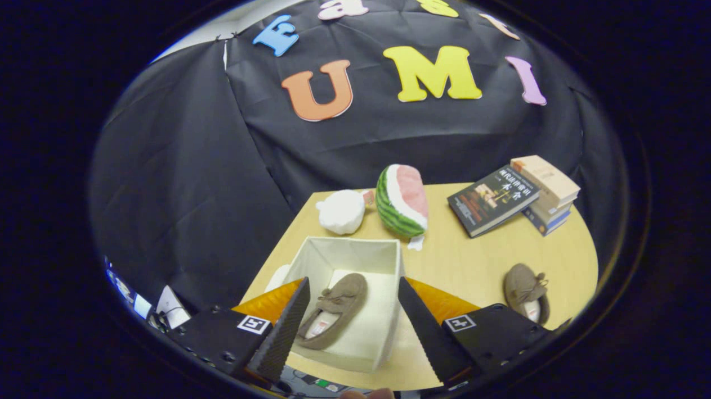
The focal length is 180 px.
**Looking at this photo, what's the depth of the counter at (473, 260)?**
Maybe 35.7cm.

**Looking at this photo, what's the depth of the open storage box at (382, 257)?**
Maybe 33.6cm.

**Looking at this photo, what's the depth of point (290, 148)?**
Maybe 82.8cm.

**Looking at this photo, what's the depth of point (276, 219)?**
Maybe 99.9cm.

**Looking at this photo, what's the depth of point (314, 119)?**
Maybe 73.5cm.

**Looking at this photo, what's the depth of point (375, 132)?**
Maybe 70.9cm.

